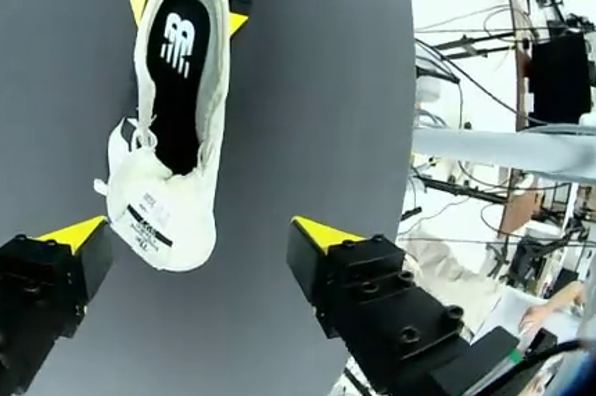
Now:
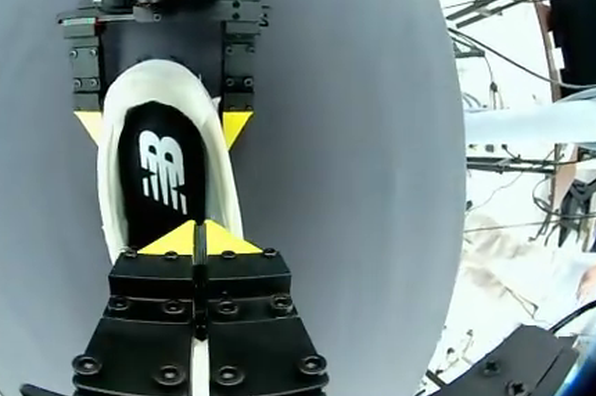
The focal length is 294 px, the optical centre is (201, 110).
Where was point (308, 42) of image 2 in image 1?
[295, 1]
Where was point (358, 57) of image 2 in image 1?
[330, 23]
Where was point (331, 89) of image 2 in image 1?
[305, 38]
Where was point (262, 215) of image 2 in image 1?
[236, 111]
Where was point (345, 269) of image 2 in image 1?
[293, 185]
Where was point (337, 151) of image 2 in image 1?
[301, 83]
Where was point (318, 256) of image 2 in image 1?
[272, 163]
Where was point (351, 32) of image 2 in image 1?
[329, 5]
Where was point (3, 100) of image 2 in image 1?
out of view
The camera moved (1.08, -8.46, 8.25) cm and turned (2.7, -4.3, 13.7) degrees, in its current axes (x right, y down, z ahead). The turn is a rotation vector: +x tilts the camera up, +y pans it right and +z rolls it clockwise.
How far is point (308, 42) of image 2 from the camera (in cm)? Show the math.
Same point in image 1: (295, 1)
Lens distortion: too large to triangulate
Depth by eye ≈ 25.0 cm
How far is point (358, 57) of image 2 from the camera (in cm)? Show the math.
Same point in image 1: (330, 23)
Lens distortion: too large to triangulate
Depth by eye ≈ 25.3 cm
